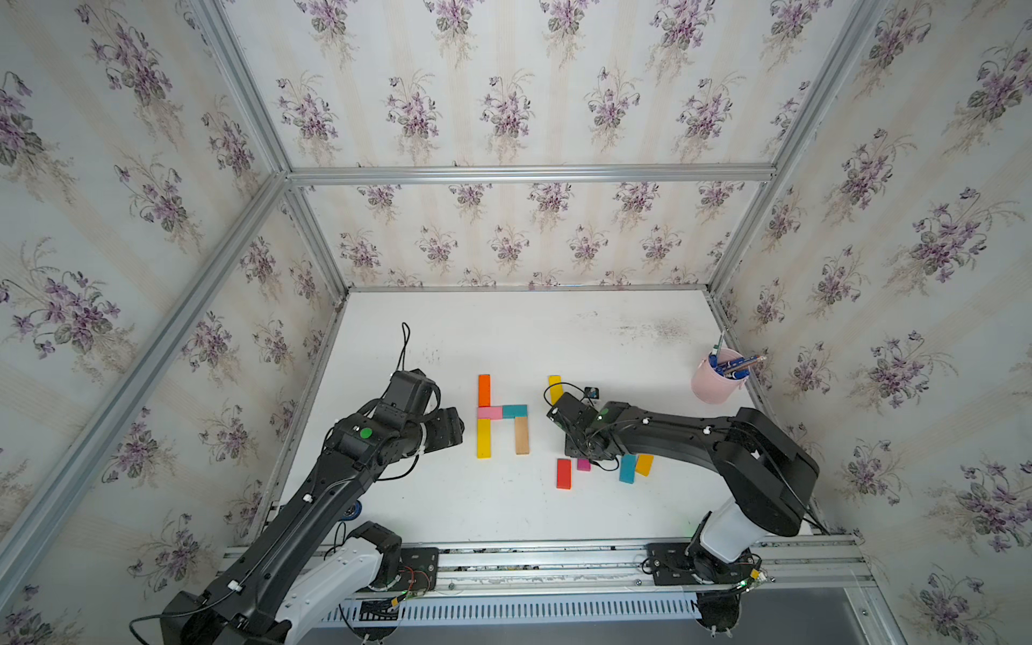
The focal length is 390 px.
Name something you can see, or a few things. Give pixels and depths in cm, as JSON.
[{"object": "yellow block left group", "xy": [484, 426], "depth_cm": 93.3}, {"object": "pink block", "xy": [483, 411], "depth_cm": 96.1}, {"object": "natural wood block", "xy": [522, 428], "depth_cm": 92.5}, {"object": "aluminium front rail", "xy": [793, 563], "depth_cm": 77.2}, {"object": "white vent grille", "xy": [337, 611], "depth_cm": 70.3}]
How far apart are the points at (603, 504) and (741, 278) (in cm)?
78.8
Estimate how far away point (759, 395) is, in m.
1.052
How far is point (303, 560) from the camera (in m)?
0.441
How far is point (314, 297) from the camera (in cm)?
112.6
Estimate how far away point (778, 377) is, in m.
1.011
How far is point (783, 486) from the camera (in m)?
0.455
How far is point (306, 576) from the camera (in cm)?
53.3
